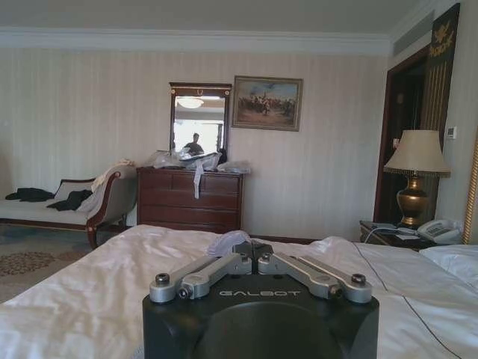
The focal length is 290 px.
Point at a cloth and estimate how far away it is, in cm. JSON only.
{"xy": [27, 194], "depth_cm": 361.1}
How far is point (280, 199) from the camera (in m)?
3.61
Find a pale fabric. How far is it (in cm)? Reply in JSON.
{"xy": [82, 313], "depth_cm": 82.3}
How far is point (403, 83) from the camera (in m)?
3.21
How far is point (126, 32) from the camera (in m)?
3.56
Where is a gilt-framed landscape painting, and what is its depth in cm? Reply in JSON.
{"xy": [267, 102], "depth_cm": 350.8}
